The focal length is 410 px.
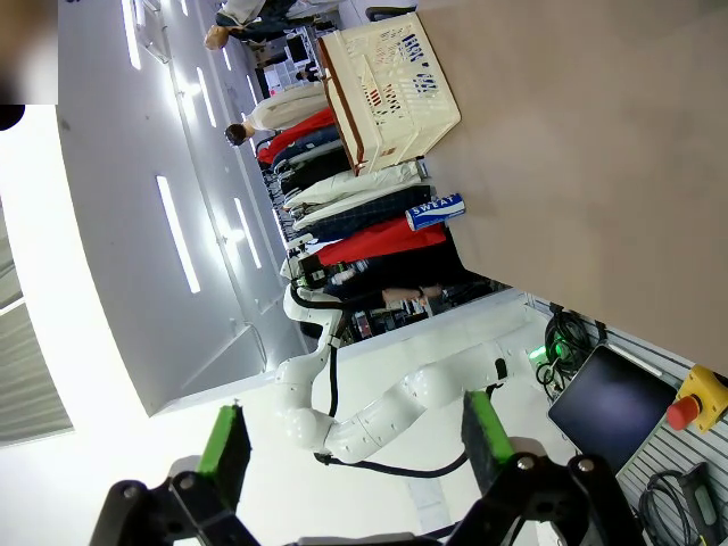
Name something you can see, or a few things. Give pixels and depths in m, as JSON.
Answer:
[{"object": "basket", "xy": [389, 80], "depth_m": 0.700}]

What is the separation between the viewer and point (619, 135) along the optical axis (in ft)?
1.052

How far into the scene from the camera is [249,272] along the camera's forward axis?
542.6 cm

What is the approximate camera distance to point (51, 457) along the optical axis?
2.124 meters

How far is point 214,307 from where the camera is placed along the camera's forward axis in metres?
3.815

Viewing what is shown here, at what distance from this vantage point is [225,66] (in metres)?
6.456

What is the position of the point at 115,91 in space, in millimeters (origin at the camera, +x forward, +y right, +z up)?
(2689, -2067, 1579)

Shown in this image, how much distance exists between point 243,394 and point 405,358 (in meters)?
0.846

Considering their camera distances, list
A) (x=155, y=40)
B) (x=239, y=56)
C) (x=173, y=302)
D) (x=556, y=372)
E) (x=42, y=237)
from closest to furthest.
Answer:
(x=556, y=372) → (x=42, y=237) → (x=173, y=302) → (x=155, y=40) → (x=239, y=56)

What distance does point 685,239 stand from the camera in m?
0.278

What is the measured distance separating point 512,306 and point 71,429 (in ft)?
9.798

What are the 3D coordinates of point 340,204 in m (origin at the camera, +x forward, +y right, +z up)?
(2.023, -0.116, 0.388)

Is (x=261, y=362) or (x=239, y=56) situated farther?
(x=239, y=56)

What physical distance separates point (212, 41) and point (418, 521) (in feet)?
12.664

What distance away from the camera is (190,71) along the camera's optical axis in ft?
15.866

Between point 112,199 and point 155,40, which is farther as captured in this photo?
point 155,40

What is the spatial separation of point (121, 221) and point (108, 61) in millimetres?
1509

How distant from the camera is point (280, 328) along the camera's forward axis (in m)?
6.015
